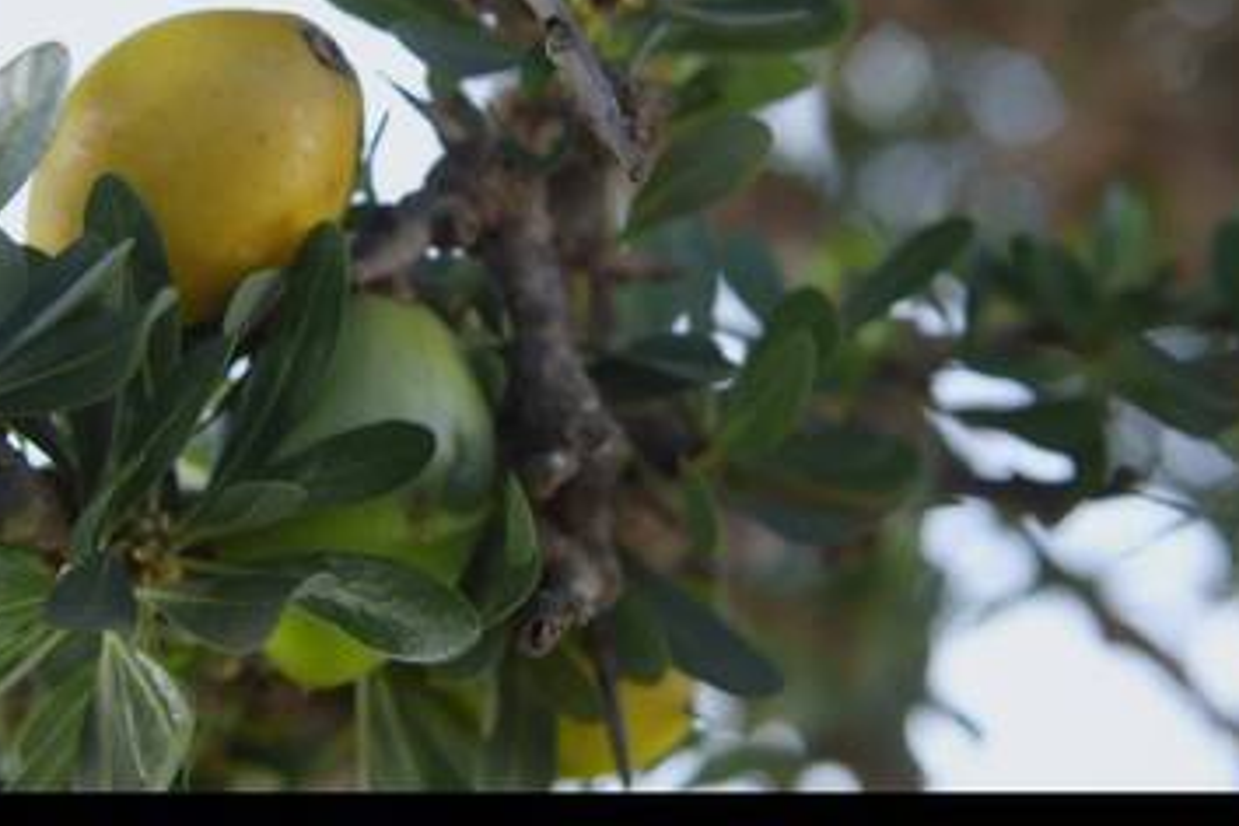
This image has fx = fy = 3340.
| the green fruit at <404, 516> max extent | 3.4 cm |
